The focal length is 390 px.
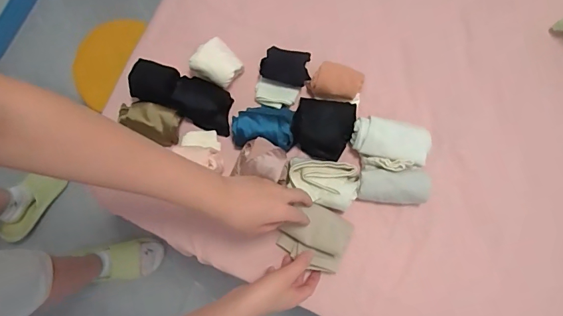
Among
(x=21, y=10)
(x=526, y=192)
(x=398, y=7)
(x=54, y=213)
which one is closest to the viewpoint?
(x=398, y=7)

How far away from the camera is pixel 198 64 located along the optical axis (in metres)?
0.581

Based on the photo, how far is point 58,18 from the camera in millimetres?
1376

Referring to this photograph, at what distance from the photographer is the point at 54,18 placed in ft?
4.482

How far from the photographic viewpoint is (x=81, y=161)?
0.328 metres

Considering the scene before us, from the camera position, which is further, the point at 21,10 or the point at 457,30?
the point at 21,10

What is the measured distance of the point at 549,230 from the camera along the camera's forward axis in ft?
2.357

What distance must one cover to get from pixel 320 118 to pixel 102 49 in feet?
2.586

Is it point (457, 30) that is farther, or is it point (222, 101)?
point (457, 30)

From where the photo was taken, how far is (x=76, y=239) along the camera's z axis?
113.2 centimetres

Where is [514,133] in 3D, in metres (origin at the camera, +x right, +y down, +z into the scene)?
(0.440, -0.047, 0.742)

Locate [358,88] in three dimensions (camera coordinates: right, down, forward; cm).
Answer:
(11.3, -10.2, 57.8)

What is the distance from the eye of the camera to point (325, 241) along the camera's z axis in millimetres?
542

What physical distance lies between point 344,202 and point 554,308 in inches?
17.81

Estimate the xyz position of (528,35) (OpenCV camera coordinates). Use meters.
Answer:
(0.423, -0.210, 0.672)

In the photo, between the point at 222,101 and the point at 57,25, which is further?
the point at 57,25

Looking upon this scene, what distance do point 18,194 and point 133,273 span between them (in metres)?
0.379

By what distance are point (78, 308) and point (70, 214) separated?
26.4cm

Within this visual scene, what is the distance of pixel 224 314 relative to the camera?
42.7 cm

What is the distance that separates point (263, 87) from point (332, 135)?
0.141m

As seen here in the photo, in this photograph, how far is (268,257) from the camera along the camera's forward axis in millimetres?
578

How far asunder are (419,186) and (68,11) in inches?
54.58

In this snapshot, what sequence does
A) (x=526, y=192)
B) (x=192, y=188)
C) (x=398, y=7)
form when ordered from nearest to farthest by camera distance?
(x=192, y=188) → (x=398, y=7) → (x=526, y=192)
